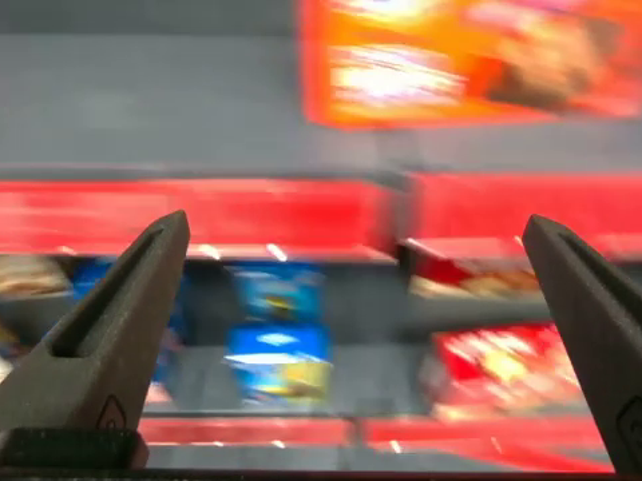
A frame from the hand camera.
Report the depth value at the point at (575, 146). Give it in mm. Just the number.

228

Could you estimate how far the point at (125, 131) is from the camera (mm)? Just the number.

245

Which has the larger depth value, the point at (130, 99) or the point at (68, 27)?

point at (68, 27)

Estimate depth: the point at (503, 341). Give it in mm. Just the number.

477

